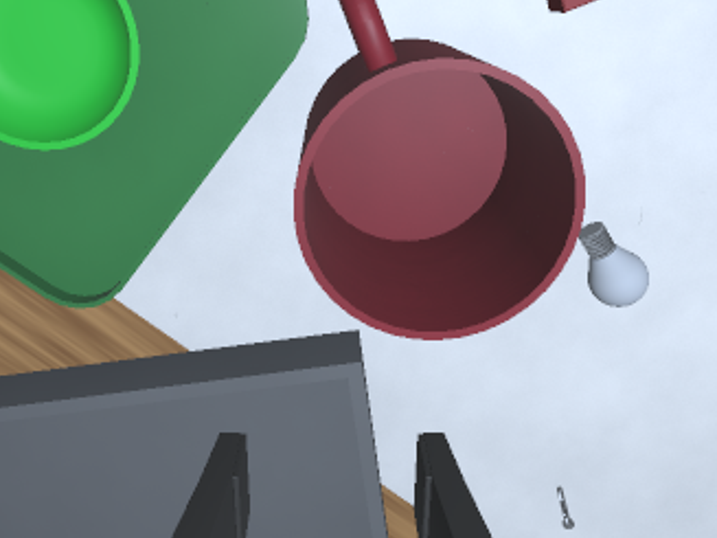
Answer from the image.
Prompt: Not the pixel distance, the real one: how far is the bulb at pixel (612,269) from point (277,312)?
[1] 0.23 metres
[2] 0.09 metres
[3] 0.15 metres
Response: 3

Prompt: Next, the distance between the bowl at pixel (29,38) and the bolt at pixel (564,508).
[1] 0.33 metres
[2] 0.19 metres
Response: 1

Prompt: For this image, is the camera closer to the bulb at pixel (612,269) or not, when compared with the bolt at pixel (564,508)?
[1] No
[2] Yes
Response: 2

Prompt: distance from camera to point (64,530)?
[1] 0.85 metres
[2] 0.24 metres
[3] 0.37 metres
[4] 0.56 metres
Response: 3

